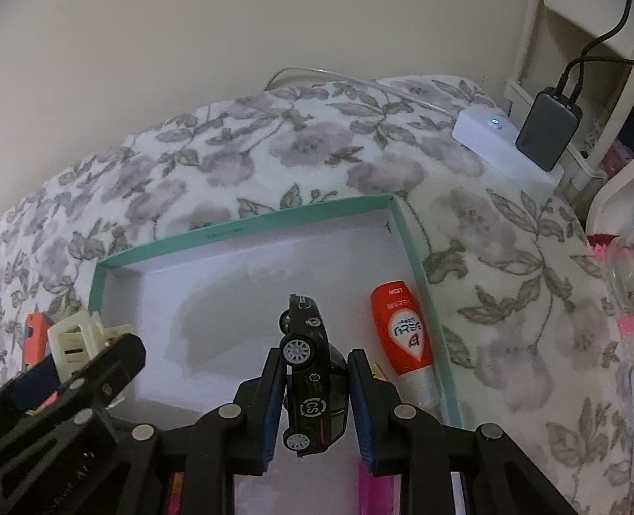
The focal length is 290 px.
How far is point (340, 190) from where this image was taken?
0.23m

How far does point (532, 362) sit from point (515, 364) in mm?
16

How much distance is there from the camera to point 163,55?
0.27 m

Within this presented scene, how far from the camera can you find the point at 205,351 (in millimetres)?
170

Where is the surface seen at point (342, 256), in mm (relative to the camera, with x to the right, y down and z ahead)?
(17, -1, 193)

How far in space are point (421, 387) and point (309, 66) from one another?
37.8cm

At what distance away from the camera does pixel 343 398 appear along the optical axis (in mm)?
102

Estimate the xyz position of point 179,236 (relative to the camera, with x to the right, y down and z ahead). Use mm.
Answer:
(-95, -16, 185)

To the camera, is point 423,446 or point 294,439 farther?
point 294,439

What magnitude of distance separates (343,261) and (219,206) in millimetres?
115

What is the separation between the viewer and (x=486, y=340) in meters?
0.16

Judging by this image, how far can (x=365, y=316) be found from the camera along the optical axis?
173 millimetres

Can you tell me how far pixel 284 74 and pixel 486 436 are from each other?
0.41 meters

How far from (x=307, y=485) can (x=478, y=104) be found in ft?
1.35

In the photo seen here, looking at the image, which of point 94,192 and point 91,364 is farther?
point 94,192

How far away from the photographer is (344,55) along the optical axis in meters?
0.31

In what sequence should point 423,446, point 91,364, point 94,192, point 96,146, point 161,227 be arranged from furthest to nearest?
point 96,146, point 94,192, point 161,227, point 91,364, point 423,446

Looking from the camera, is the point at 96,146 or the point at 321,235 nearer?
the point at 321,235

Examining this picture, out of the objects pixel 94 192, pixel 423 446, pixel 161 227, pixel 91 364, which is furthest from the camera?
pixel 94 192

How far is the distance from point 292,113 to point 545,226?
272 millimetres

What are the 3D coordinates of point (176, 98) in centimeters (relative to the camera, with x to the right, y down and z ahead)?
(-19.1, -22.4, 32.5)

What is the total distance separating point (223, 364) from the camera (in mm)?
165

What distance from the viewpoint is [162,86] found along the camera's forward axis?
302mm
